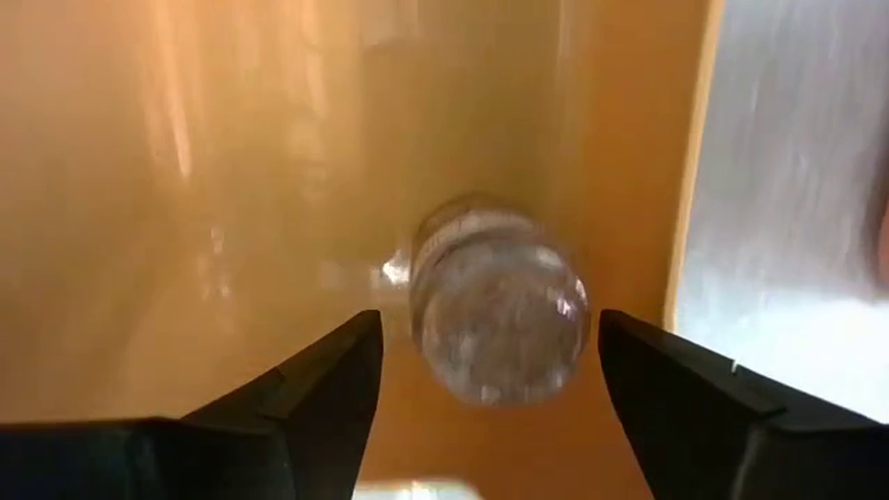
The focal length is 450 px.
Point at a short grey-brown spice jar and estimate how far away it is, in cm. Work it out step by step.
Position in the image: (497, 320)
Edges: (410, 302), (586, 302)
Size in the image = 586 - 410 = 176 px
Real size: about 3.9 cm
Distance = focal length * real size / size in the image = 450 * 3.9 / 176 = 10.0 cm
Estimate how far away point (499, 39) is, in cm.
13.1
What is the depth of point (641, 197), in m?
0.11
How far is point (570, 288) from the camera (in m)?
0.09
